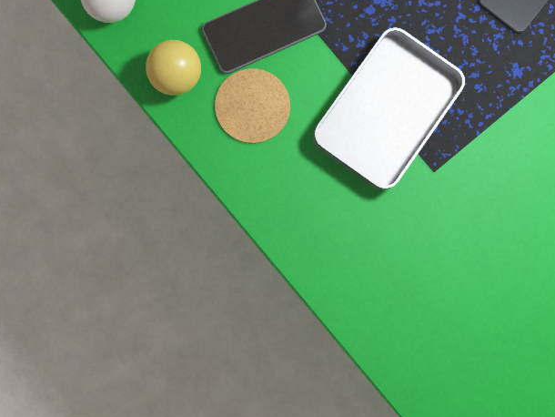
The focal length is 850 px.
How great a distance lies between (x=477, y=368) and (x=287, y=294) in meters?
0.683

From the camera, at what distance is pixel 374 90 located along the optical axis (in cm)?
105.9

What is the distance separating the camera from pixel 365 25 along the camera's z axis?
1069mm

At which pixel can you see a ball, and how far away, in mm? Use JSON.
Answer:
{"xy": [173, 67], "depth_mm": 988}

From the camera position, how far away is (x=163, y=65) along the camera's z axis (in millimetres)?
988

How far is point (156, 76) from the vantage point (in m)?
0.996

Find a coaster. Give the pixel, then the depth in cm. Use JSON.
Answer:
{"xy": [252, 106], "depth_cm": 105.1}

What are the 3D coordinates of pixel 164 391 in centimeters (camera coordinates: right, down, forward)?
(-22.1, 35.6, 165.6)

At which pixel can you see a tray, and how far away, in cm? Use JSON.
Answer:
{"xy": [388, 109], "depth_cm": 105.8}

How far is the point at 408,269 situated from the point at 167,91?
1.199ft

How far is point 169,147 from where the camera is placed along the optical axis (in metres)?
1.698

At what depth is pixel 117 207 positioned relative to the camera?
5.521ft

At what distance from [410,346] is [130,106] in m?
0.891

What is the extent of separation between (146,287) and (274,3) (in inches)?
30.83

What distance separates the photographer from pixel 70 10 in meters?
1.054

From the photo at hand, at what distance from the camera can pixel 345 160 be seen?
1.021m

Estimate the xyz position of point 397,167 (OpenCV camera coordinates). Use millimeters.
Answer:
(149, -52, 1052)
